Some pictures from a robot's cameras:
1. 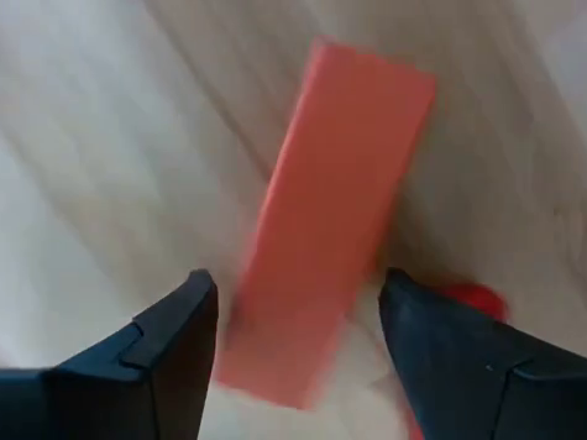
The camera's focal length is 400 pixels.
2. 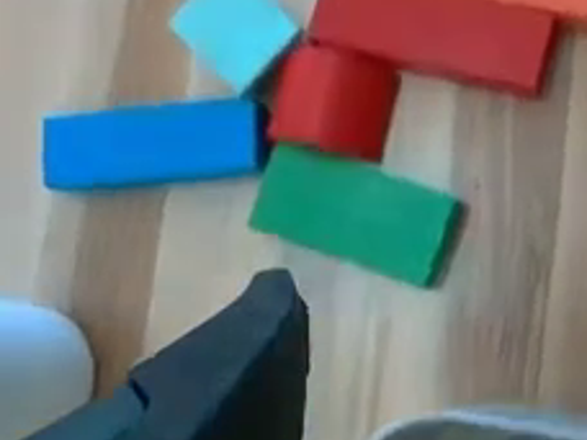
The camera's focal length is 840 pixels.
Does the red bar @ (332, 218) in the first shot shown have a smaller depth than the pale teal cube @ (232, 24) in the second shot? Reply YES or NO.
YES
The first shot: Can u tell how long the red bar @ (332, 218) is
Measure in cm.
roughly 9.3 cm
